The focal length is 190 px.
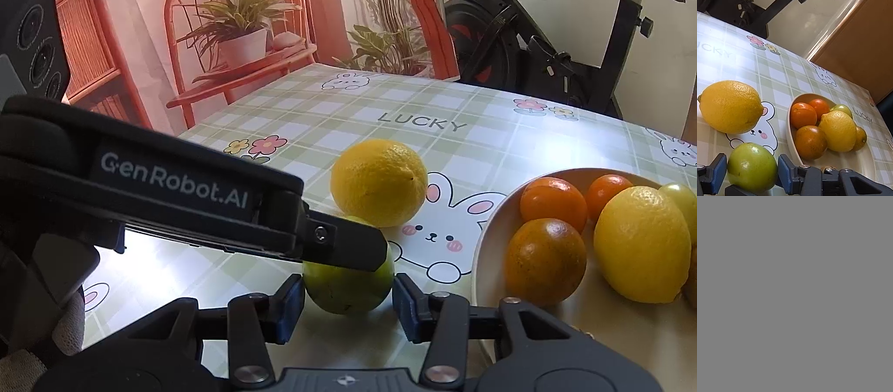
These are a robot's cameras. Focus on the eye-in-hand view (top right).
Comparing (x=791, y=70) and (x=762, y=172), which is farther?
(x=791, y=70)

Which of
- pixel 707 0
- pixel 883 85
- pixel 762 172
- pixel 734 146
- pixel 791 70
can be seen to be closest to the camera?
pixel 762 172

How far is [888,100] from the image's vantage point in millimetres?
685

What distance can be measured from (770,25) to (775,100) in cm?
110.5

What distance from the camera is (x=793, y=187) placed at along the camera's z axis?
10.0 cm

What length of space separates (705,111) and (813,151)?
0.419 feet

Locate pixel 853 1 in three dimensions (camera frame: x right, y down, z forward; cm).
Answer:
(28.1, -42.6, 75.6)

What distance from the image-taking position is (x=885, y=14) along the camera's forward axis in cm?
54.4

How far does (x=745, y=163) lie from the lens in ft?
0.413

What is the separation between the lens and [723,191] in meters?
0.146

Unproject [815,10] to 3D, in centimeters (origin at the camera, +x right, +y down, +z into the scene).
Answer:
(15.9, -57.6, 117.8)

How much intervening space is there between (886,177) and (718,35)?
0.445 m

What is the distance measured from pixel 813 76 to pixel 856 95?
189 millimetres

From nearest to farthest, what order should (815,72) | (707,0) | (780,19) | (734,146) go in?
(734,146)
(815,72)
(707,0)
(780,19)

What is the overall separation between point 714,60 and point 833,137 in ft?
0.652

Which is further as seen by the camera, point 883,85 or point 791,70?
point 883,85

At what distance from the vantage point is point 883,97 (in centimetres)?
69.8

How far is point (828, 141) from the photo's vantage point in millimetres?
254

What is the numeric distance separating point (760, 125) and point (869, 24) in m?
0.535

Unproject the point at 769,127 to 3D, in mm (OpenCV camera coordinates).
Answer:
(-32, 37, 240)

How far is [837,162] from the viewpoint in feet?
0.906

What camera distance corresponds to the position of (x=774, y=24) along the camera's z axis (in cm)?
125.0

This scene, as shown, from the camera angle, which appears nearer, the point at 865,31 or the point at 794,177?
the point at 794,177
